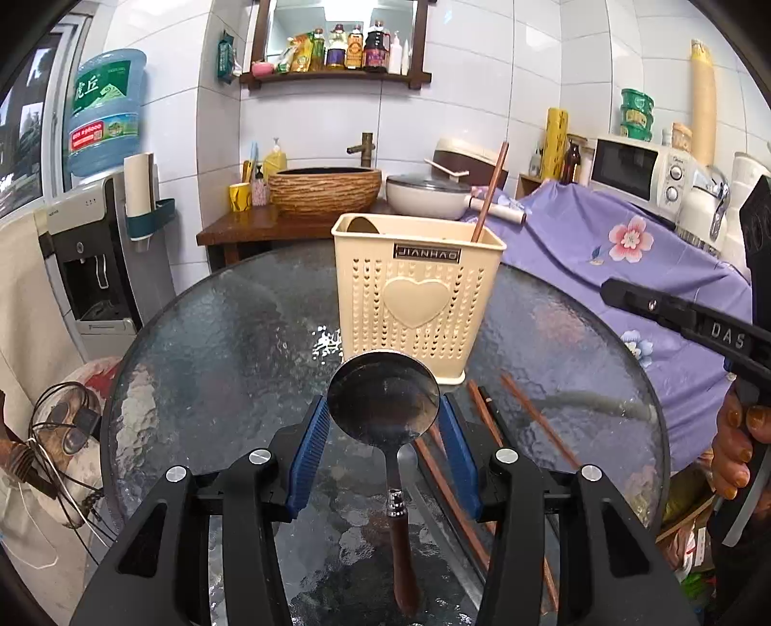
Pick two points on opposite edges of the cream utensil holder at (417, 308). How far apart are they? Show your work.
Physical size: about 13.2 cm
Opposite edges: (337, 272), (484, 310)
Apparent size = sqrt((484 - 337)^2 + (310 - 272)^2) = 152 px
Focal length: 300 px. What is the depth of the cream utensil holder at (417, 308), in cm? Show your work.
Depth = focal length * physical size / apparent size = 300 * 13.2 / 152 = 26.1 cm
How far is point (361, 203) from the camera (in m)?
0.866
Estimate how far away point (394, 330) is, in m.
0.267
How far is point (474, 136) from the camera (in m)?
1.084
